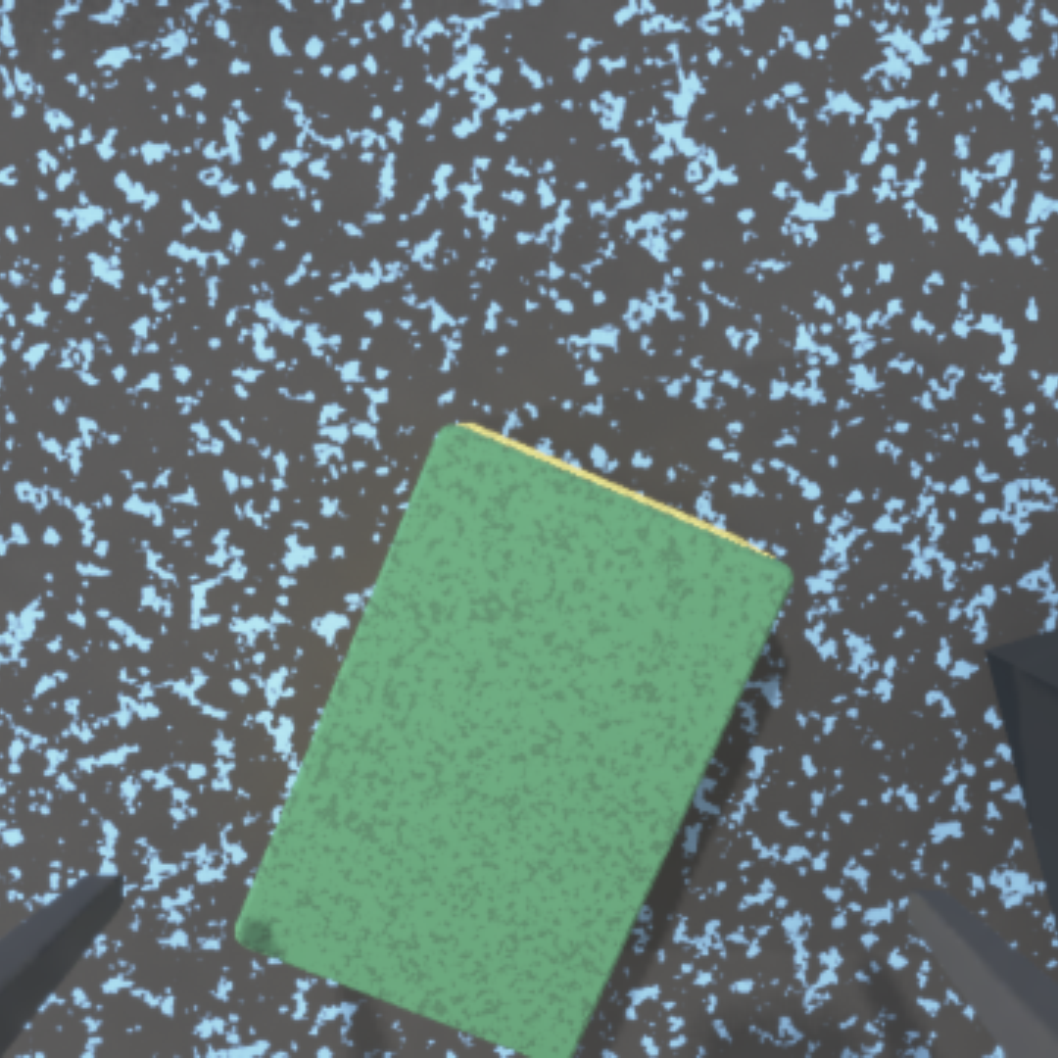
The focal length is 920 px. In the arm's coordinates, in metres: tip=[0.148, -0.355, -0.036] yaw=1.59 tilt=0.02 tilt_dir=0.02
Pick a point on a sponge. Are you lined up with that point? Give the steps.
Sponge: at (509, 745)
Where the gripper would land: (520, 785)
Error right in the image ≈ -0.002 m
Error up in the image ≈ 0.007 m
Image right, in the arm's axes = (cos(yaw), sin(yaw)) = (cos(1.59), sin(1.59)) = (-0.019, 1.000)
Image up, in the arm's axes = (-sin(yaw), cos(yaw)) = (-1.000, -0.019)
Move = error right × image right + error up × image up = -0.002 × (-0.019, 1.000) + 0.007 × (-1.000, -0.019) = (-0.007, -0.002) m
New position = tip + move = (0.148, -0.355) + (-0.007, -0.002) = (0.141, -0.357) m
Distance to move = √((-0.007)² + (-0.002)²) = 0.007 m
Lined up (within 0.02 m)? 0.007 < 0.02, so yes
